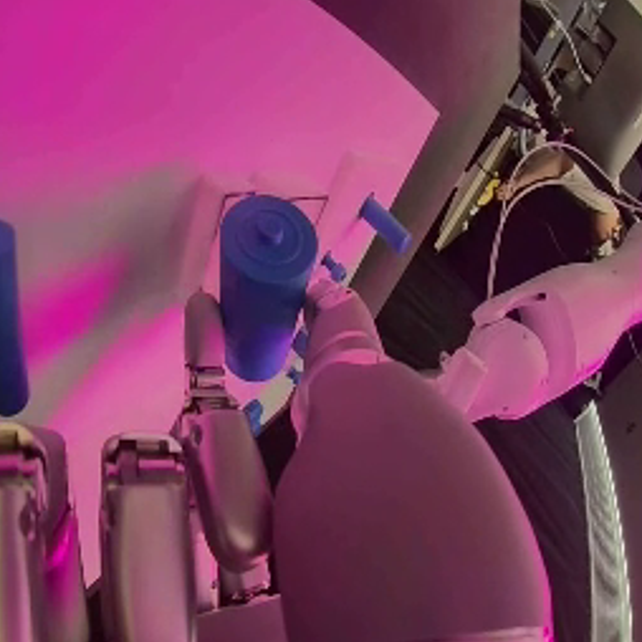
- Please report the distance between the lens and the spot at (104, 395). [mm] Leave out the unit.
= 139
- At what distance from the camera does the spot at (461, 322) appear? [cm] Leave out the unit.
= 226.3
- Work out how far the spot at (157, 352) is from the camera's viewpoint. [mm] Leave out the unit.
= 160
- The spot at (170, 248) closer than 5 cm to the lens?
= No
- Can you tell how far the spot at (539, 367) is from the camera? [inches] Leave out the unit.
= 12.6
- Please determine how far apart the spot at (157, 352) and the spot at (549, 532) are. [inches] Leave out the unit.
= 86.4
